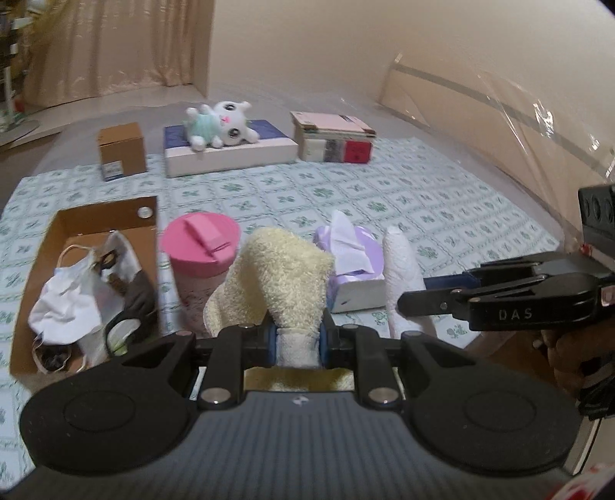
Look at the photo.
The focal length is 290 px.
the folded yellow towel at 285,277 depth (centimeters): 12.7
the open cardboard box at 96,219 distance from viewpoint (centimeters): 44.1
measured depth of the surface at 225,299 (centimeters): 15.1
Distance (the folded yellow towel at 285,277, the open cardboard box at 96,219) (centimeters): 49.4
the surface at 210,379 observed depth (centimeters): 6.6
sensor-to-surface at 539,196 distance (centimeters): 101.5
